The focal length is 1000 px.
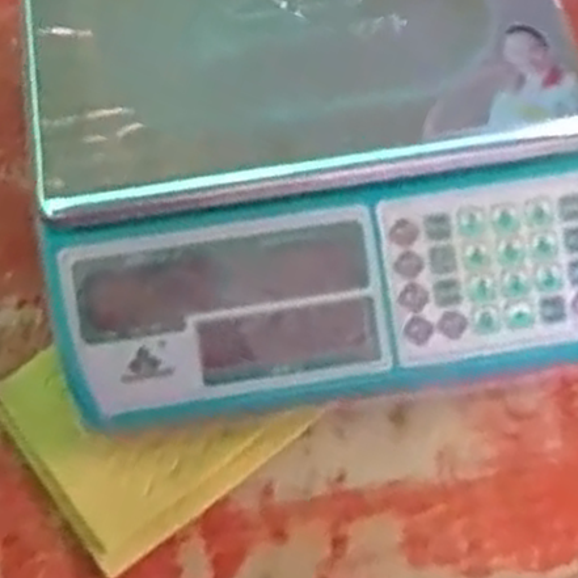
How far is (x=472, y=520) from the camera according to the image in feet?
1.738

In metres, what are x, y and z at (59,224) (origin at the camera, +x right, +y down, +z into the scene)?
(-0.116, -0.032, 0.496)

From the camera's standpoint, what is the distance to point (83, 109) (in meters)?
0.512

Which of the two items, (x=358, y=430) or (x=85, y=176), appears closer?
(x=85, y=176)

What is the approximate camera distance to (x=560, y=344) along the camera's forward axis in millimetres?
532

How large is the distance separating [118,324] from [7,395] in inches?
3.61

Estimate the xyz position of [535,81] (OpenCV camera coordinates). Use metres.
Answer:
(0.129, -0.109, 0.524)

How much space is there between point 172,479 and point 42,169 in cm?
17.5

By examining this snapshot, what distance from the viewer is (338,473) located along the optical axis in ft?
1.774

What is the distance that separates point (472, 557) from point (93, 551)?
19.1 centimetres

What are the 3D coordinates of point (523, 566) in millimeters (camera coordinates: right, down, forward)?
(117, 138, 520)

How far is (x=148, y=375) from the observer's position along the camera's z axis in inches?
20.13

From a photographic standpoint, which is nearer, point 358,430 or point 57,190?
point 57,190

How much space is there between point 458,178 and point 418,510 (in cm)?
17.3

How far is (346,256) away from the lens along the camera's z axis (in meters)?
0.518

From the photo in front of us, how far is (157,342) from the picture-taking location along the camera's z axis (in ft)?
1.677

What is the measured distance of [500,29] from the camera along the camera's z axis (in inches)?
21.18

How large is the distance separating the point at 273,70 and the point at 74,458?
0.233m

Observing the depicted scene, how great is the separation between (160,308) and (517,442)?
0.664 feet

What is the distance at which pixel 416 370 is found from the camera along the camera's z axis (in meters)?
0.525
